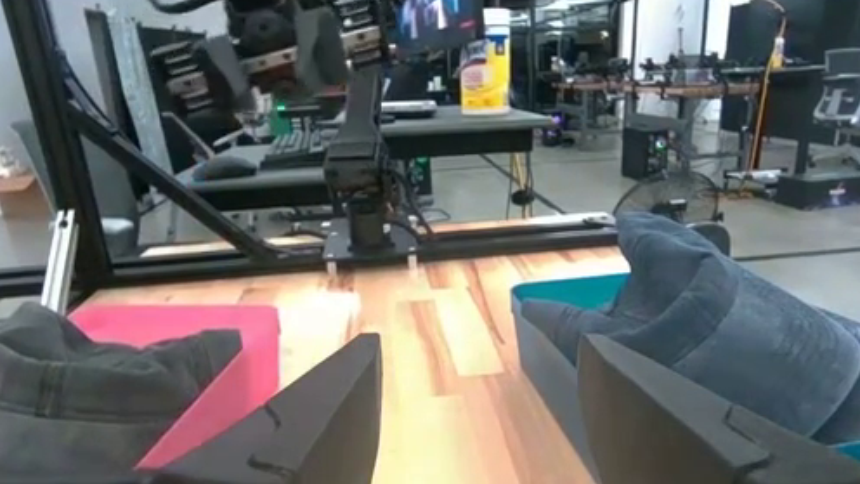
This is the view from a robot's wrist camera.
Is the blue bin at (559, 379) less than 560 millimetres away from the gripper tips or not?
yep
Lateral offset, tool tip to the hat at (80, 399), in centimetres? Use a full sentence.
I need to move sideways to line up with the hat at (80, 399), and the move is 20.6 centimetres left.
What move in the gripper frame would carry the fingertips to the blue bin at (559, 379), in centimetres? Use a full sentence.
The fingertips will meet the blue bin at (559, 379) after a gripper-frame move of 7.6 centimetres right, 15.4 centimetres down and 23.6 centimetres forward.
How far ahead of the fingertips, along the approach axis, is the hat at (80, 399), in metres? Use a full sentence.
Along the gripper's pointing direction, the hat at (80, 399) lies ahead of the fingertips by 0.166 metres.
